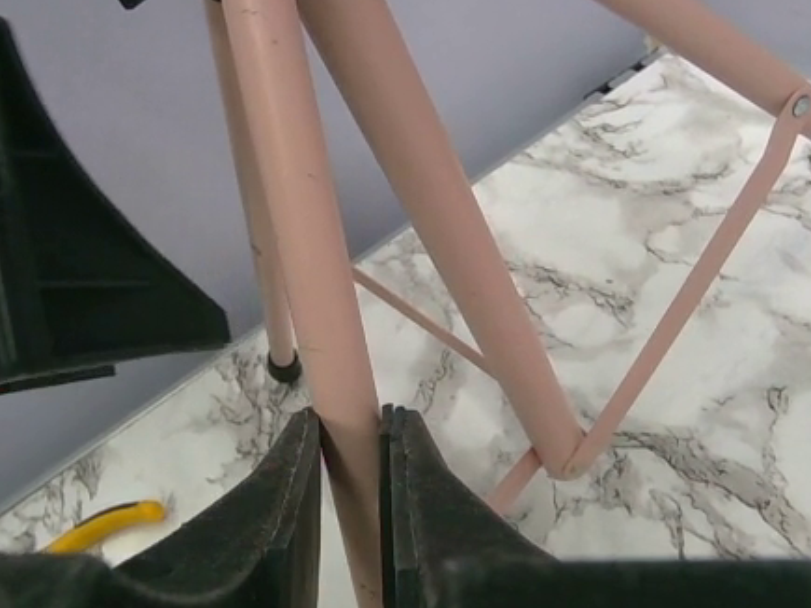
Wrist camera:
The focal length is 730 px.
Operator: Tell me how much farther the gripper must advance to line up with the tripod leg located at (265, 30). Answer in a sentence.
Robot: Along the tool axis, the tripod leg located at (265, 30) sits beyond the tool tip by 4.2 cm.
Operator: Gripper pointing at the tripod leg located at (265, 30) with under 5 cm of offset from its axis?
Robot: No.
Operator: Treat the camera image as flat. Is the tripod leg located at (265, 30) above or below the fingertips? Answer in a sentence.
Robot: In the camera image, the tripod leg located at (265, 30) is above the fingertips.
